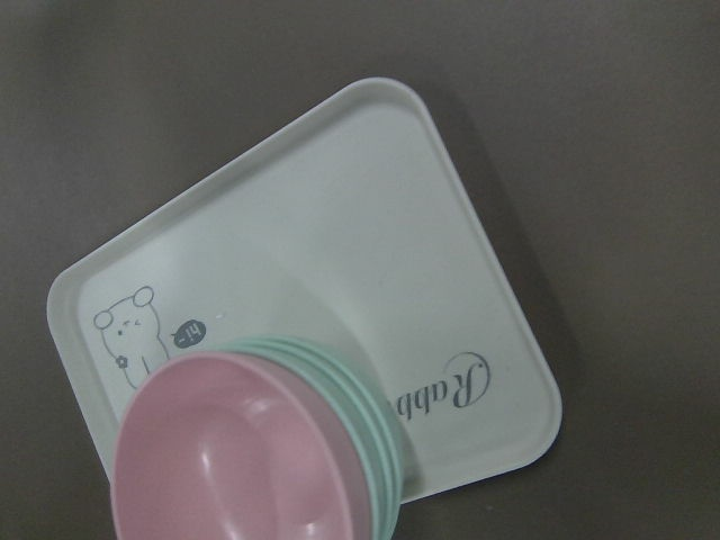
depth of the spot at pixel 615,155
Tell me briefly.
In camera coordinates, the spot at pixel 615,155 has a depth of 9.9 in.
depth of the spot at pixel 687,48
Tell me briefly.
In camera coordinates, the spot at pixel 687,48 has a depth of 9.4 in.
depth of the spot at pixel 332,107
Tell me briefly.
In camera coordinates, the spot at pixel 332,107 has a depth of 11.6 in.
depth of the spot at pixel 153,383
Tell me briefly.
In camera coordinates, the spot at pixel 153,383 has a depth of 9.3 in.
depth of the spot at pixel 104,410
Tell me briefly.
In camera coordinates, the spot at pixel 104,410 has a depth of 14.7 in.
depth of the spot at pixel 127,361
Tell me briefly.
In camera coordinates, the spot at pixel 127,361 has a depth of 14.4 in.
